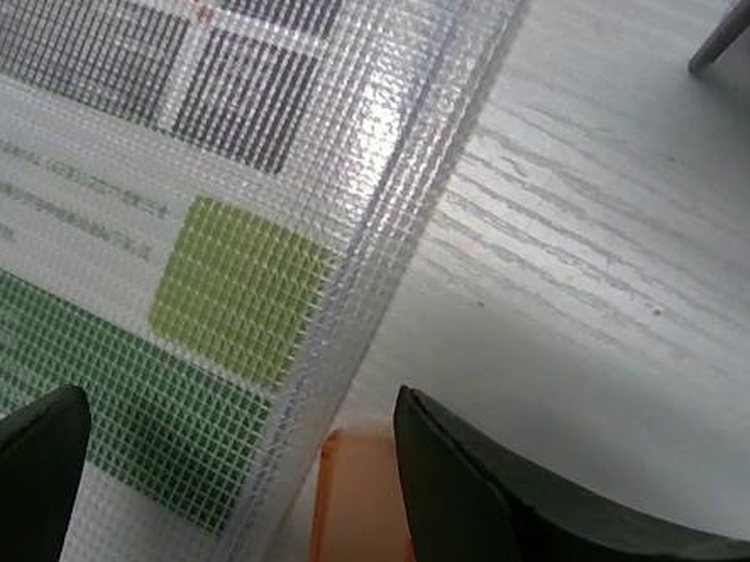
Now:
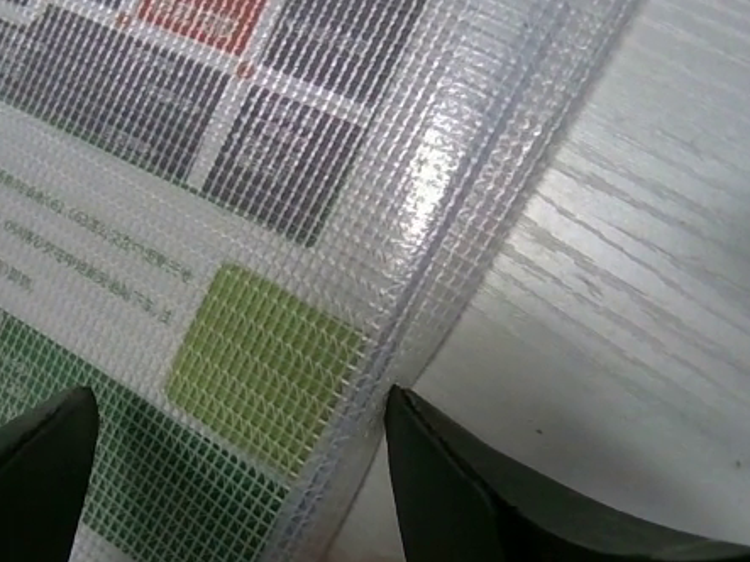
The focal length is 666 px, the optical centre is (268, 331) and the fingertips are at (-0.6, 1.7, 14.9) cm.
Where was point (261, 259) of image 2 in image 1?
[232, 189]
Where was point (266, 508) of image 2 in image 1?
[254, 418]
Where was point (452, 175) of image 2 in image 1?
[404, 96]
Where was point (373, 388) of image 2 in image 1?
[346, 297]
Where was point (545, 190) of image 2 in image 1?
[492, 96]
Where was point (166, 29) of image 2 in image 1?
out of view
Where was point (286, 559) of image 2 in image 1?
[275, 466]
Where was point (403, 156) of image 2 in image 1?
[359, 82]
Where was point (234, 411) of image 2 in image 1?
[218, 333]
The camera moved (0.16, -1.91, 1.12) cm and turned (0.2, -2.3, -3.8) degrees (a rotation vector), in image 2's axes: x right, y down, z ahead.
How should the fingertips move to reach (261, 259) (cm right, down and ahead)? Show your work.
Same point in image 1: (232, 189)
Lens distortion: small
With the camera's turn undone = (232, 189) rotated by (-0.2, 2.3, 3.8) degrees = (268, 190)
Disparity in y = 190 − 259 = -69 px
Pixels from centre = 190 − 331 = -141 px
Depth = (focal length × move down − pixels from centre × move ahead) / disparity = (666 × (-1.91) − (-141) × 1.12) / (-69) = (-1272.06 − (-157.92)) / (-69) = -1114.14 / (-69) = 16.1 cm
Right of the camera = (x − centre x) × depth / focal length = (261 − 268) × 16.1 / 666 = -0.2 cm
Down from the camera = (y − centre y) × depth / focal length = (259 − 331) × 16.1 / 666 = -1.7 cm
Offset = (right, down, depth) − fingertips = (-0.2, -1.7, 16.1) − (-0.6, 1.7, 14.9) = (0.4, -3.4, 1.2) cm
Between the fingers? no
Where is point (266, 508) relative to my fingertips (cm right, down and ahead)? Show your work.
Same point in image 1: (254, 418)
Lens distortion: small
With the camera's turn undone = (254, 418) rotated by (-0.2, 2.3, 3.8) degrees = (275, 420)
Disparity in y = 420 − 508 = -88 px
Pixels from centre = 420 − 331 = 89 px
Depth = (focal length × move down − pixels from centre × move ahead) / disparity = (666 × (-1.91) − 89 × 1.12) / (-88) = (-1272.06 − 99.68) / (-88) = -1371.74 / (-88) = 15.6 cm
Right of the camera = (x − centre x) × depth / focal length = (266 − 268) × 15.6 / 666 = 0.0 cm
Down from the camera = (y − centre y) × depth / focal length = (508 − 331) × 15.6 / 666 = 4.1 cm
Offset = (right, down, depth) − fingertips = (0.0, 4.1, 15.6) − (-0.6, 1.7, 14.9) = (0.6, 2.4, 0.7) cm
Between the fingers? no
